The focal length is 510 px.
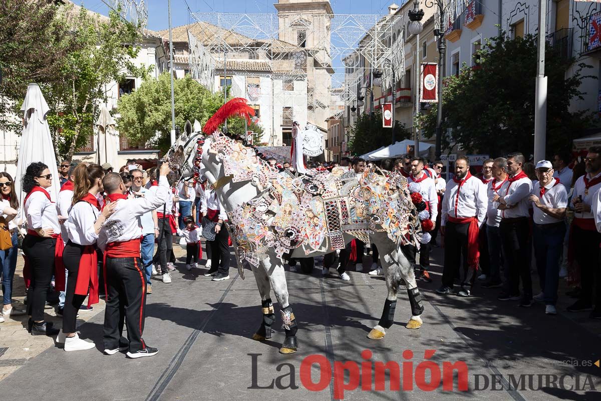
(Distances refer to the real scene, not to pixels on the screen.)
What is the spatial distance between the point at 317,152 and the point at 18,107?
33.0ft

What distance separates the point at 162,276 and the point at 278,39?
3774cm

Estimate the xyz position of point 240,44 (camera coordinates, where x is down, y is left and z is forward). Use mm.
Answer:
(-16981, 6535, 55312)

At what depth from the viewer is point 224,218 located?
5797 millimetres

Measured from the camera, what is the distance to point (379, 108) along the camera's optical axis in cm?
4253

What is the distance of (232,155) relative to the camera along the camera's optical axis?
5199 mm

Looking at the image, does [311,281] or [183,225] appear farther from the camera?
[183,225]

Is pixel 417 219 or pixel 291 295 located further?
pixel 291 295

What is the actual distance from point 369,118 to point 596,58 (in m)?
21.0

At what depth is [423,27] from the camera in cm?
3450

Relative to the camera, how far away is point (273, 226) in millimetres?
5148

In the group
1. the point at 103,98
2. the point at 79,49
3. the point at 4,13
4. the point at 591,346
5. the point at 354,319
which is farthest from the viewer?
the point at 103,98

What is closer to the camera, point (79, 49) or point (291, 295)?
point (291, 295)

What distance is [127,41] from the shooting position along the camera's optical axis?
21.1 meters

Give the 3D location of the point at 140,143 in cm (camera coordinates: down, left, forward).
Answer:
(-420, 1182, 3741)

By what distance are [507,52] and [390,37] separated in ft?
66.5

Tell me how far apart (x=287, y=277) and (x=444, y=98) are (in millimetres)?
14360

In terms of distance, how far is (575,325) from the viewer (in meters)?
5.99

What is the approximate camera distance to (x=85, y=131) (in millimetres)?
21016

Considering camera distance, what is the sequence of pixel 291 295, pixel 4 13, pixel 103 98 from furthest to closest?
1. pixel 103 98
2. pixel 4 13
3. pixel 291 295

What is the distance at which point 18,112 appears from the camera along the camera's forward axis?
15.0 meters

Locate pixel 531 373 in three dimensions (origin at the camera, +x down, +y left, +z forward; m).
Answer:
(1.57, -2.10, 4.61)

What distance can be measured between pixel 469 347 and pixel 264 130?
5628 cm
